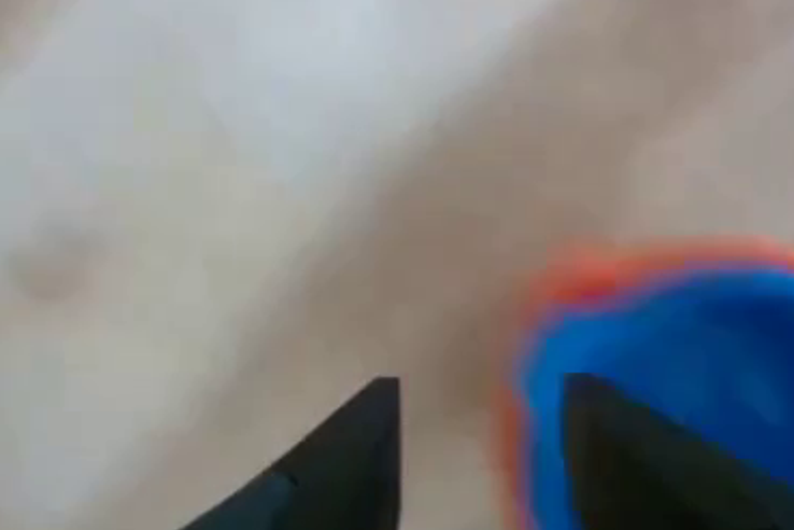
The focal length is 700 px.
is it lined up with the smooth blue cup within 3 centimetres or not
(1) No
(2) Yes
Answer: 1
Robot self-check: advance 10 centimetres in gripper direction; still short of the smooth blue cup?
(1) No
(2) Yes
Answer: 1
